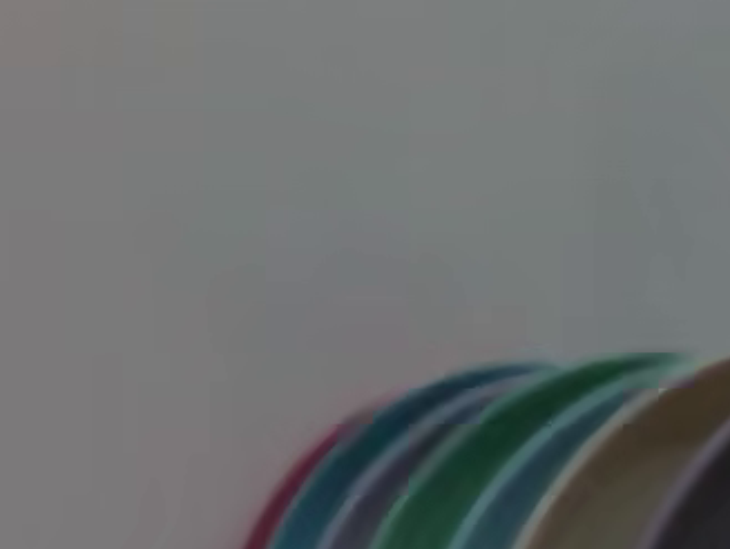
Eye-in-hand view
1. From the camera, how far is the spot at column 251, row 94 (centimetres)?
Roughly 42.7 cm.
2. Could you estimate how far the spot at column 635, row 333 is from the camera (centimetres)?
Roughly 44.3 cm.
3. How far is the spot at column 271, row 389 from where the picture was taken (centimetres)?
Roughly 42.2 cm.
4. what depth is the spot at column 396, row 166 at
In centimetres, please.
Roughly 43.5 cm.
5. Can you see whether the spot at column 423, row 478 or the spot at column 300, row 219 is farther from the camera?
The spot at column 300, row 219.
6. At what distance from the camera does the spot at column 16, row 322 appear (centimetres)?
Roughly 41.2 cm.
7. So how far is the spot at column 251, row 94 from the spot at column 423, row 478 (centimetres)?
Roughly 16.2 cm.
